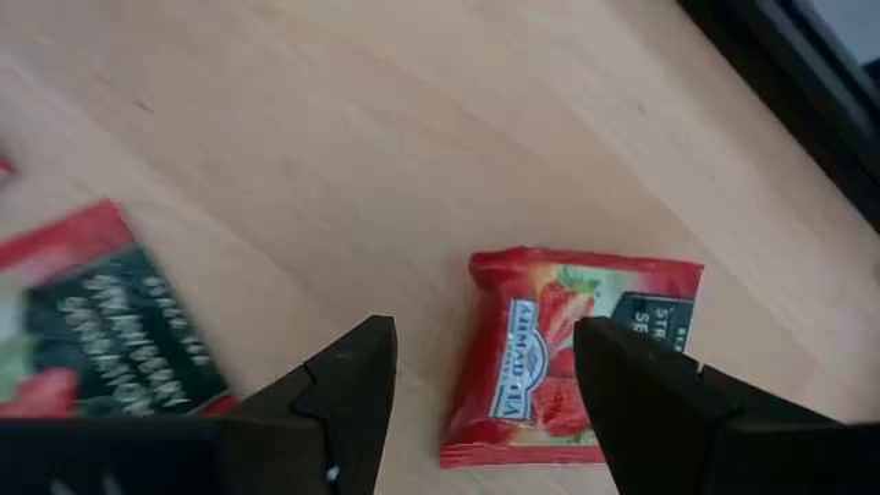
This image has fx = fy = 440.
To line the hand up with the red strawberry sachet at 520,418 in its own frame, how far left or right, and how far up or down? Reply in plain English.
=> It's 14 millimetres to the right and 45 millimetres down in the gripper's frame.
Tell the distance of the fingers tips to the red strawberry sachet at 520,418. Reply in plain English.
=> approx 50 millimetres
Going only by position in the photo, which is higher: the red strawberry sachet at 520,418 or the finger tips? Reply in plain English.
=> In the photo, the finger tips appear higher than the red strawberry sachet at 520,418.
